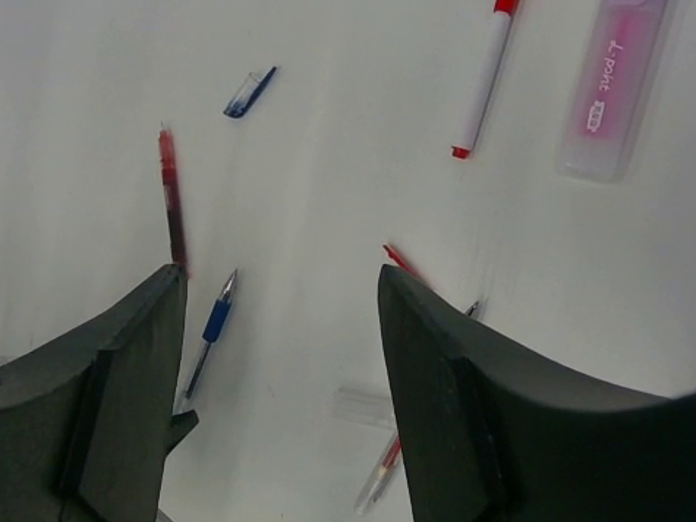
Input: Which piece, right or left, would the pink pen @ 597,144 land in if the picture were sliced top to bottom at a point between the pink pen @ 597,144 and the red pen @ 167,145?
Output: right
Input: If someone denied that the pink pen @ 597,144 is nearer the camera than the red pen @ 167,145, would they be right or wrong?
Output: wrong
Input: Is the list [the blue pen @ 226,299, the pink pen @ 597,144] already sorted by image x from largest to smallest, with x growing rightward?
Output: no
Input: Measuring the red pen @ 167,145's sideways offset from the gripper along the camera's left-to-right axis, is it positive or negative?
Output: negative
